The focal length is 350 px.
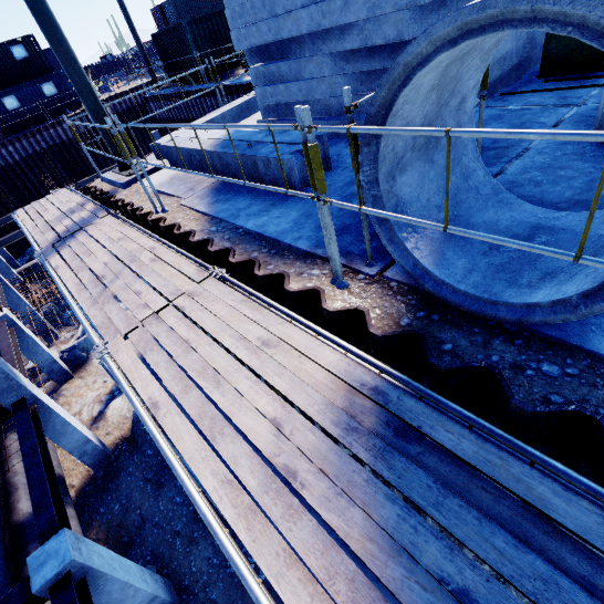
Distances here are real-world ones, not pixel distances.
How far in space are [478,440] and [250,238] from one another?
10.7ft

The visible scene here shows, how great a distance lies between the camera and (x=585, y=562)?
1512mm

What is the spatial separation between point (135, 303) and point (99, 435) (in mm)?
9786

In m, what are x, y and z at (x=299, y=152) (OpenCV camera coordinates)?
(-0.05, -1.92, 4.67)

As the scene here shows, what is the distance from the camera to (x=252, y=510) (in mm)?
1977

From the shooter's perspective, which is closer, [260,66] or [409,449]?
[409,449]

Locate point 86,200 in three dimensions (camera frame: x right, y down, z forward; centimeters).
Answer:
(-482, -224, 788)

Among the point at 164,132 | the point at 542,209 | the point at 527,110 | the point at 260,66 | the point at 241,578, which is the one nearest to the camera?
the point at 241,578

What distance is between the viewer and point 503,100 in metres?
5.60

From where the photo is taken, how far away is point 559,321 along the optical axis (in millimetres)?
2083

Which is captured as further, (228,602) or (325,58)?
(228,602)

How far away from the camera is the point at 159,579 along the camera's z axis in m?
7.12

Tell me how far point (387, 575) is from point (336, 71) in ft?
20.9

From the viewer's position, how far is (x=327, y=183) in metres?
4.89

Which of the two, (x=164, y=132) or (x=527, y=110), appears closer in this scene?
(x=527, y=110)

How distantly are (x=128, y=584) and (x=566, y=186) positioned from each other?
8540 millimetres

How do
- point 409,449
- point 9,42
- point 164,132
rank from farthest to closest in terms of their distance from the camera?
point 9,42, point 164,132, point 409,449

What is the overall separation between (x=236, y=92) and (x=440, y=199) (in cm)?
1537

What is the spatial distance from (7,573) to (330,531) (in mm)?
7826

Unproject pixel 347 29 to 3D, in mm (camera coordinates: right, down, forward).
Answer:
(621, -3746, 5093)

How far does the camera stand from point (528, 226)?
291 centimetres

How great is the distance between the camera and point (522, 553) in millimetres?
1553

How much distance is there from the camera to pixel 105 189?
26.0 feet
